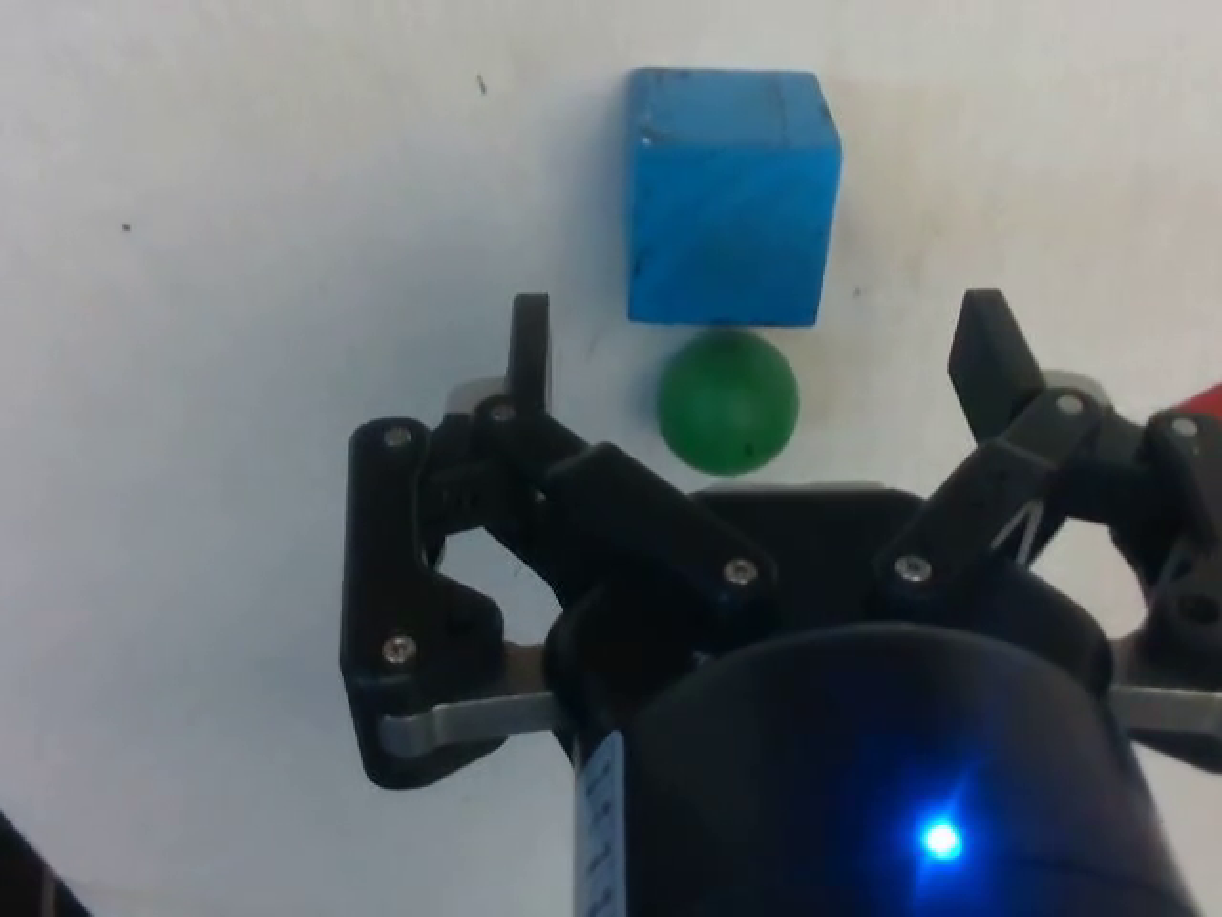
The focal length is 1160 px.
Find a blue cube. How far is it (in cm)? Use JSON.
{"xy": [732, 197], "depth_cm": 27.3}
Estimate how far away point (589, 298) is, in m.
0.352
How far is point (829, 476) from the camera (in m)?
0.396
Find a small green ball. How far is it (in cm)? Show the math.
Position in the image: (728, 400)
Endpoints: (655, 403), (799, 403)
Size in the image = 799 - 655 = 144 px
Real size ~ 4.2 cm
Distance from the camera = focal length * real size / size in the image = 1160 * 4.2 / 144 = 33.8 cm
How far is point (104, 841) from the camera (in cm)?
52.9
